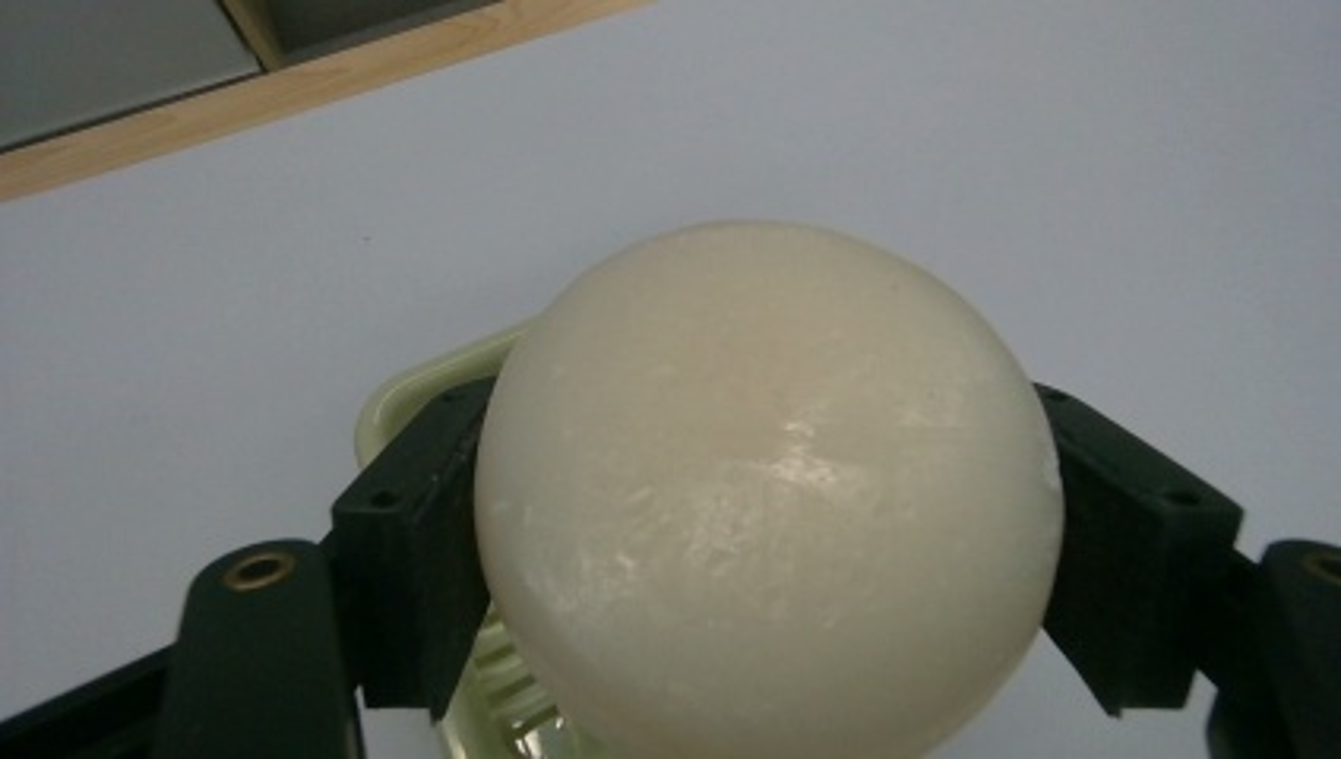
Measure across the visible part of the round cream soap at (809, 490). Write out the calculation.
Actual size ~ 6.2 cm
Edge pixels: (479, 490), (1057, 490)
Apparent size = 1057 - 479 = 578 px
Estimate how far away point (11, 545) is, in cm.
20.9
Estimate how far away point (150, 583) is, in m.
0.20
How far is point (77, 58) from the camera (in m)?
1.26
